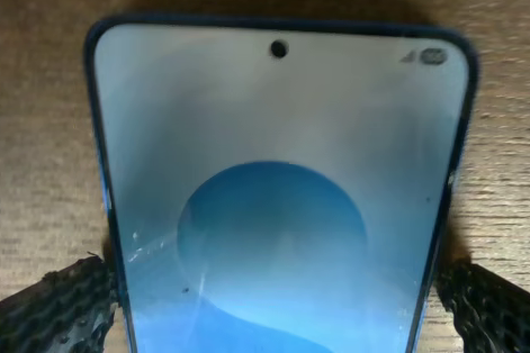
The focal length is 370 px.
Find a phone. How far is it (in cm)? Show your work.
Position in the image: (280, 126)
Endpoints: (104, 183), (452, 183)
Size in the image = 452 - 104 = 348 px
Actual size ≈ 7.5 cm
Depth = focal length · actual size / size in the image = 370 · 7.5 / 348 = 8.0 cm
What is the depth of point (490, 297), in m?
0.083
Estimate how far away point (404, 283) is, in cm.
8.7
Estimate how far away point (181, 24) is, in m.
0.067
